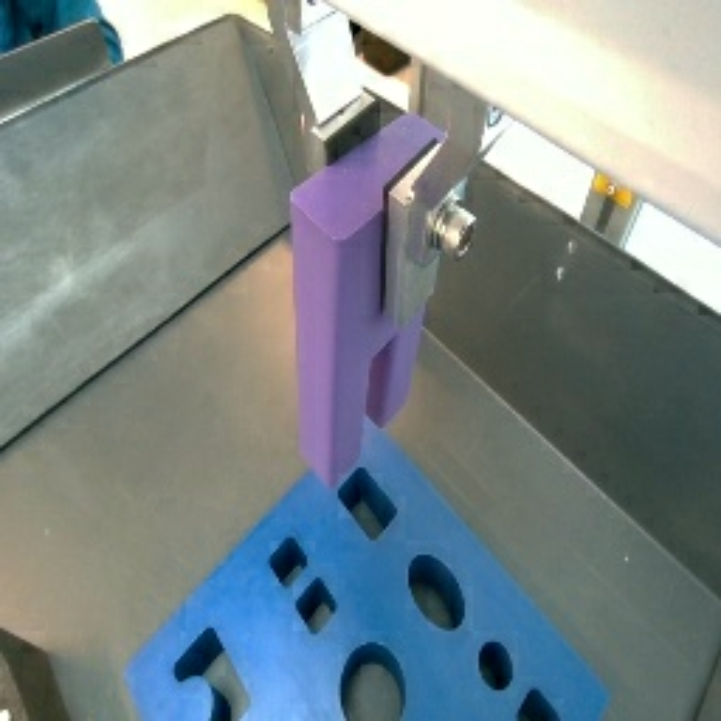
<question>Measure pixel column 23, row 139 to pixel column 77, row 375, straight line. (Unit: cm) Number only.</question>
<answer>18.6</answer>
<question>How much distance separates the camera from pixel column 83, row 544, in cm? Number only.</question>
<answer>38.9</answer>
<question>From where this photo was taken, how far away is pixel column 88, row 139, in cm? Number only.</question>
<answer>47.0</answer>
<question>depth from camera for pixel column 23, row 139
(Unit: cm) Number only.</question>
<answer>44.0</answer>
